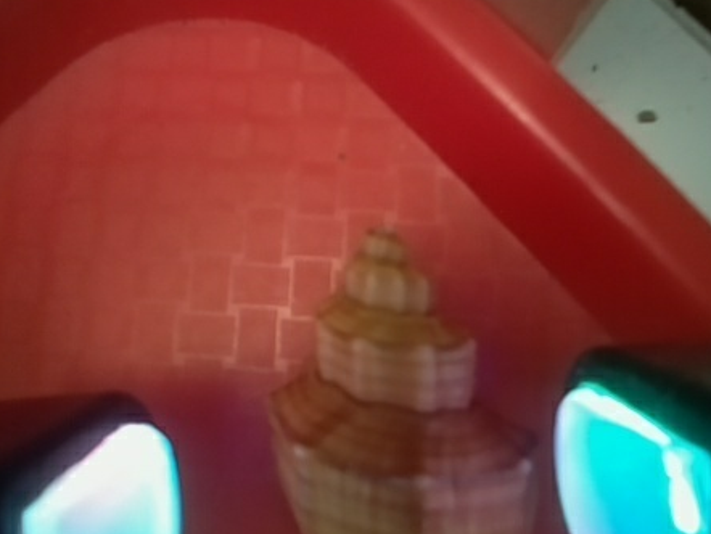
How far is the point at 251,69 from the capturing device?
0.298ft

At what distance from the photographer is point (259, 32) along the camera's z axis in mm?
92

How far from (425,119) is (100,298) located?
0.06m

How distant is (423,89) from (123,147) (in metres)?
0.05

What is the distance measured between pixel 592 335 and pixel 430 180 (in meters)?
0.04

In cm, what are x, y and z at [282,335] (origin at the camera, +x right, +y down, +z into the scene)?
(-1.2, 1.1, 8.5)

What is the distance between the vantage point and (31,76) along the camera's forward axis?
90mm

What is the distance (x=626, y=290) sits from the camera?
7.7 cm

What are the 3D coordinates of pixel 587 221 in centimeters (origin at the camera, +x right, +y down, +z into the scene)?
(3.3, -0.6, 7.5)

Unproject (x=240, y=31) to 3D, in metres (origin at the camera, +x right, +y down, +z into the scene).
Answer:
(-0.020, -0.042, 0.092)

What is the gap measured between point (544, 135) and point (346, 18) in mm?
38

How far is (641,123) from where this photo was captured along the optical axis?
0.09m

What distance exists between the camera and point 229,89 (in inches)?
3.56

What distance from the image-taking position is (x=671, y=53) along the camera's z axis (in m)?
0.09

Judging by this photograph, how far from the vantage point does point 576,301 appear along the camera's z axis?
0.280 ft

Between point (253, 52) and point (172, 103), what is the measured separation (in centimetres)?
1.7

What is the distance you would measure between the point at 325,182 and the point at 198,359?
3.5 cm

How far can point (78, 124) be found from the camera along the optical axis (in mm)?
90
